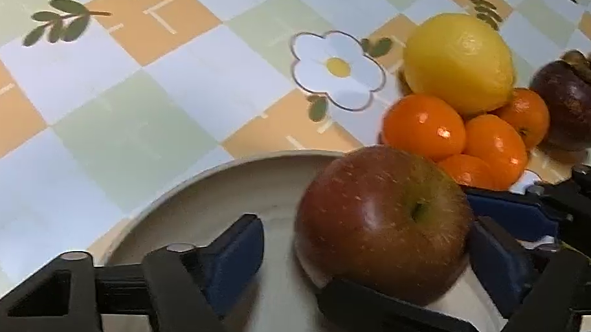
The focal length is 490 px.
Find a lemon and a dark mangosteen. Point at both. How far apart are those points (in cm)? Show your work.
Lemon: pixel (457, 60), depth ≈ 24.5 cm
Dark mangosteen: pixel (575, 99), depth ≈ 27.2 cm
Difference across the image ≈ 8.1 cm
Depth difference = 27.2 - 24.5 = 2.7 cm
Straight-line distance = sqrt(difference across the image^2 + depth difference^2) = sqrt(8.1^2 + 2.7^2) = 8.5 cm
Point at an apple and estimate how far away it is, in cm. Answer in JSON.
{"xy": [384, 223], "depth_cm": 14.4}
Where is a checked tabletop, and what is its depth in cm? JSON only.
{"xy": [114, 34], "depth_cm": 22.0}
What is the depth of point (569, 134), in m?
0.279
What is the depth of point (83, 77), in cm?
19.9
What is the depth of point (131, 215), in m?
0.176
